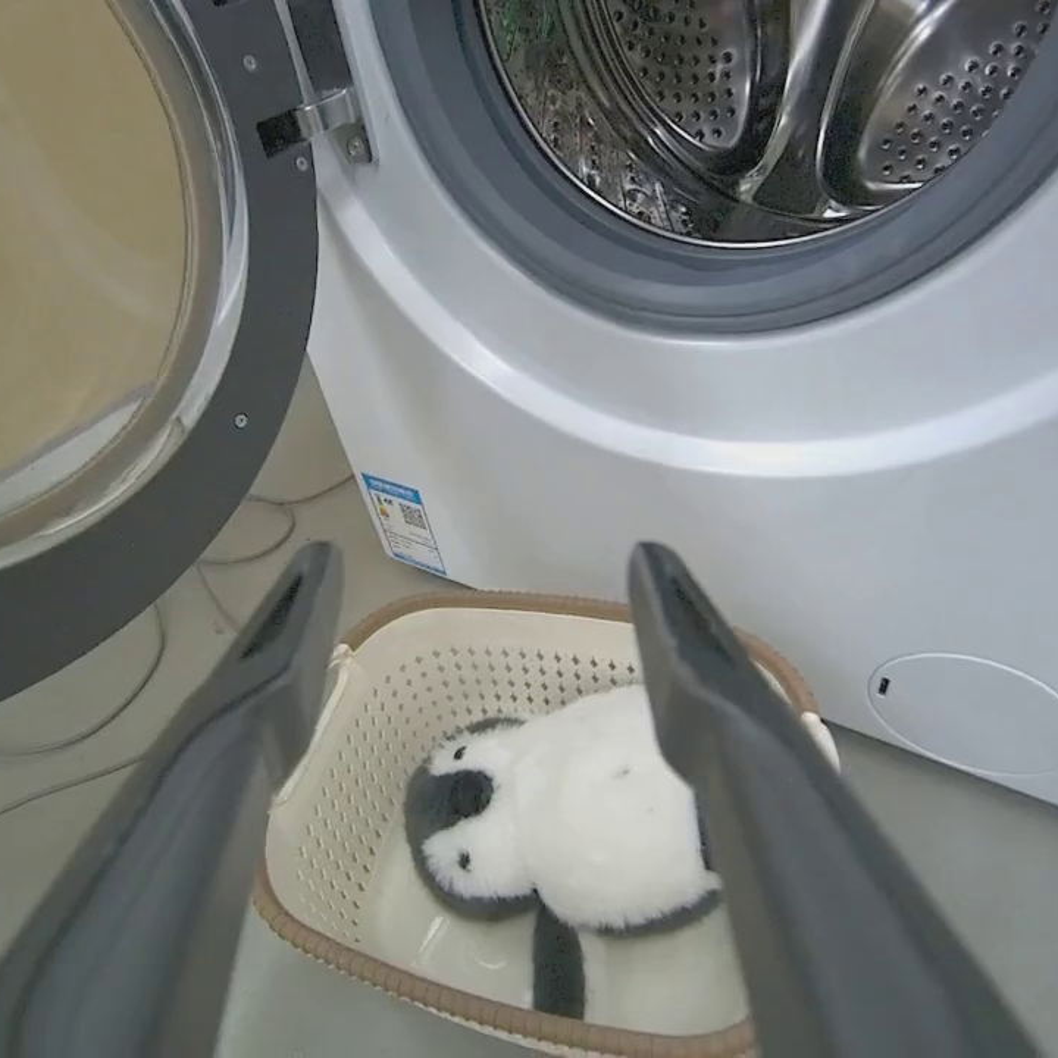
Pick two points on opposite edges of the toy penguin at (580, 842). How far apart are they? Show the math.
Physical size ≈ 16.1 cm
Edges: (480, 723), (656, 932)
Size in the image = √((656 − 480)² + (932 − 723)²) = 273 px
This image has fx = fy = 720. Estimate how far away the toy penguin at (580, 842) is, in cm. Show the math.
Distance = focal length × physical size / size in the image = 720 × 16.1 / 273 = 42.5 cm
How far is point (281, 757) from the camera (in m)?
0.086
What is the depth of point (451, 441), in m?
0.551
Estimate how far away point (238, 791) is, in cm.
7.4
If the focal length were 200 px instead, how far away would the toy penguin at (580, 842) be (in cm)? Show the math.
Distance = focal length × physical size / size in the image = 200 × 16.1 / 273 = 11.8 cm
